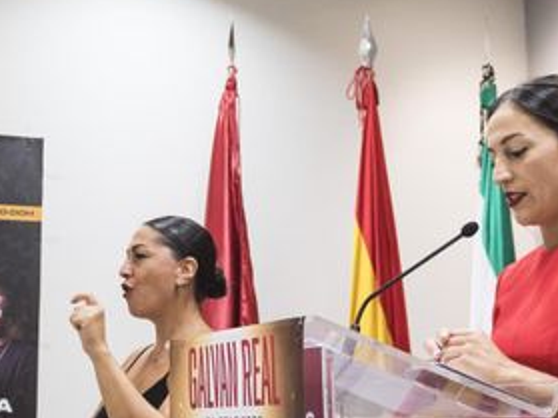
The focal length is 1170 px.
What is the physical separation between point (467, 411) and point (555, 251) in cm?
49

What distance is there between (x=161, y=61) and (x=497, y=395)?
209cm

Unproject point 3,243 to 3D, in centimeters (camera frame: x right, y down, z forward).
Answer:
(-68, 8, 294)

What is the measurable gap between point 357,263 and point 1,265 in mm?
894

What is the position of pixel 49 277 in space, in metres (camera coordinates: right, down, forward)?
(-0.57, 0.17, 2.97)

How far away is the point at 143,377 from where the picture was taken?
90.9 inches

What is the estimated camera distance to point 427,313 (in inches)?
132

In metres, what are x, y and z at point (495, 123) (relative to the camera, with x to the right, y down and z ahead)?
(0.34, -0.13, 1.82)

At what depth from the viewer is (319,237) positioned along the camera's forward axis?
129 inches

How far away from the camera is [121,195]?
3078mm

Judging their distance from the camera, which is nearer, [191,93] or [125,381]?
[125,381]

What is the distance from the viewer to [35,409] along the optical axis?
2.91 m

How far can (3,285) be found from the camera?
115 inches

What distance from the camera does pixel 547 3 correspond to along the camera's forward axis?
3.54 meters

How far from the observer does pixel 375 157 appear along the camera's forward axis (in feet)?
10.2

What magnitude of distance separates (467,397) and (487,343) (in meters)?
0.18

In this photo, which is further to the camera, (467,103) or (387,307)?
(467,103)

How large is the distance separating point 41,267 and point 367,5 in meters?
1.22

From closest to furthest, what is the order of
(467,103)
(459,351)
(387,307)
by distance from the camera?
(459,351) < (387,307) < (467,103)

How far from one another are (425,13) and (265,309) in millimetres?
1033

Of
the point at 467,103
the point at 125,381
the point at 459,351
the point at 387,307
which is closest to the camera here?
the point at 459,351

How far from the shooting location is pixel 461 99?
3.50 m

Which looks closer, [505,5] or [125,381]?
[125,381]
